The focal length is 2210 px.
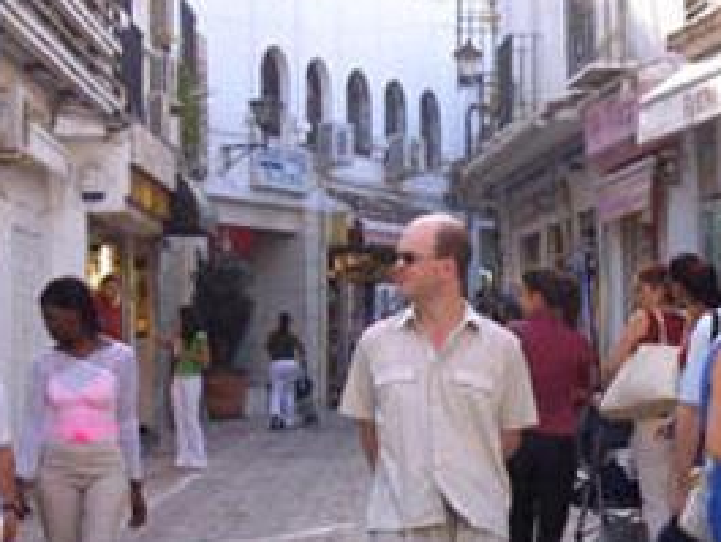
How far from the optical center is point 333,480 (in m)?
21.2

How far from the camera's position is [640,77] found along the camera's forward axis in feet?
74.3

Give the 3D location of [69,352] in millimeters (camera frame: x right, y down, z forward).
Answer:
(-1104, 311, 8545)

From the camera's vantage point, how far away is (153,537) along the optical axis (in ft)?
52.5

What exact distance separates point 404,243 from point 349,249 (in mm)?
34789

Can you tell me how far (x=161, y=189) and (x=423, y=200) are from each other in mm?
19009

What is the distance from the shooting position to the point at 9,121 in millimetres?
18570

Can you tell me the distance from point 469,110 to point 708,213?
23.3 metres

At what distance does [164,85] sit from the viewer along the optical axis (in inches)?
1259

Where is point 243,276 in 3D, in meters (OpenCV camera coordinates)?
(-1.92, 0.09, 36.89)

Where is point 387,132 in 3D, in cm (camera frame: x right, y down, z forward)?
(58, -291, 4639)

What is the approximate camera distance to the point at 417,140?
4684 centimetres

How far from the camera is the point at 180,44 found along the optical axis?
36.2 m

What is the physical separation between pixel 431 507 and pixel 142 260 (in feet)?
86.6

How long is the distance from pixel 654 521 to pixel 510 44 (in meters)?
22.5

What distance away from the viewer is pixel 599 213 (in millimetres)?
25994

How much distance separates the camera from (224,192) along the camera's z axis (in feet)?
129

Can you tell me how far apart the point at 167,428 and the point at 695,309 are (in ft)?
65.9
